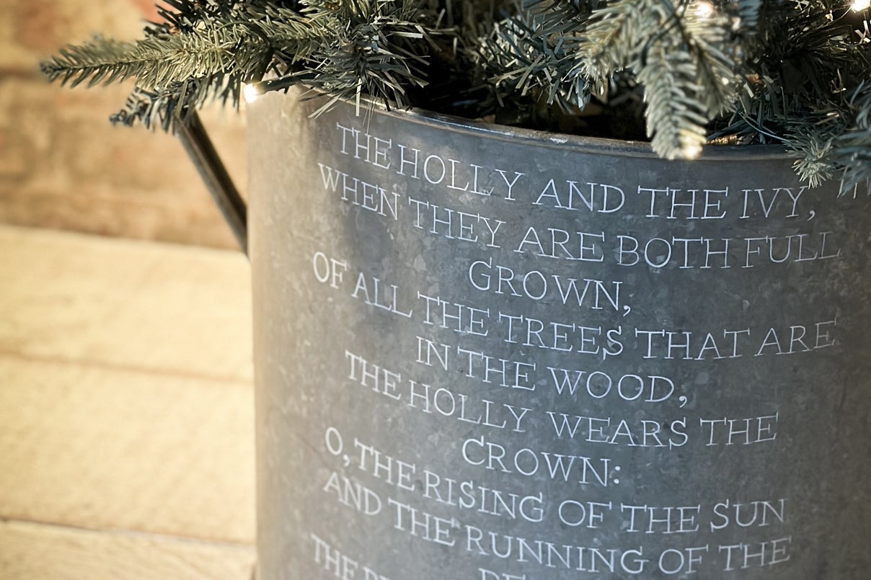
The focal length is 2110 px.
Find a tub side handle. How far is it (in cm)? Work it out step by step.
Pixel: (213, 174)
Endpoints: (184, 117), (247, 255)
Apparent size = √((247 - 184)² + (255 - 117)²) = 152 px
Real size ≈ 6.2 cm
Depth = focal length · real size / apparent size = 2110 · 6.2 / 152 = 86.1 cm
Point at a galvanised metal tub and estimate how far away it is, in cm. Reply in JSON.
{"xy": [595, 454], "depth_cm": 77.5}
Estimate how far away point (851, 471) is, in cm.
80.4
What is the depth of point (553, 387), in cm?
76.9
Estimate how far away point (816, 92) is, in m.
0.753
